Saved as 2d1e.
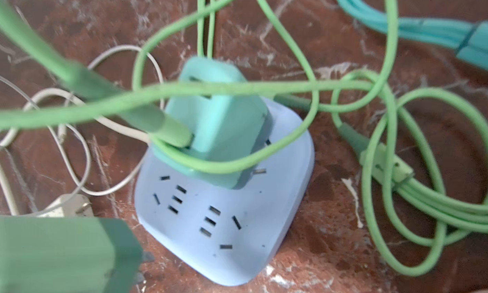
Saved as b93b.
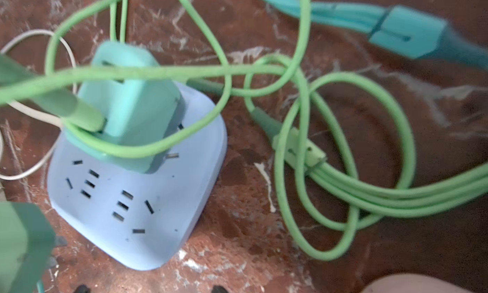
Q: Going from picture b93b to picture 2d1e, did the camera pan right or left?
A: Left
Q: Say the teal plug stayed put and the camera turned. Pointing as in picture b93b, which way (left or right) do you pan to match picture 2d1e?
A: Left
